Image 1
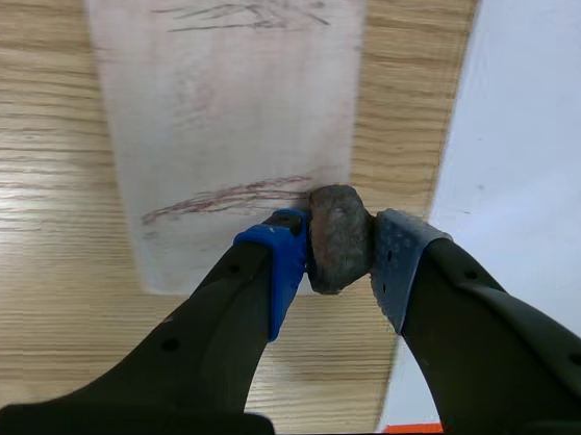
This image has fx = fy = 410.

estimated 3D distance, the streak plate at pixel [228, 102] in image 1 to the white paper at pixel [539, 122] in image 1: 0.090 m
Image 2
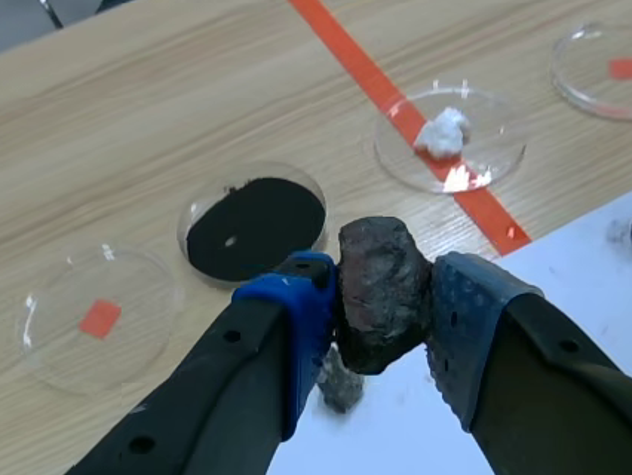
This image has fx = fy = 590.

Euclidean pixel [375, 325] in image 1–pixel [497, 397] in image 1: 0.070 m
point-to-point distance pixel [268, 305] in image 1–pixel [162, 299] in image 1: 0.046 m
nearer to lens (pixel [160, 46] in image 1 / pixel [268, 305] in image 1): pixel [160, 46] in image 1
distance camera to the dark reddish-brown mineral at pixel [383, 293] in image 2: 0.121 m
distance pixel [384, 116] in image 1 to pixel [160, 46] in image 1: 0.061 m
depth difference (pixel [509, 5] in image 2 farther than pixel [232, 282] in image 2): 0.117 m
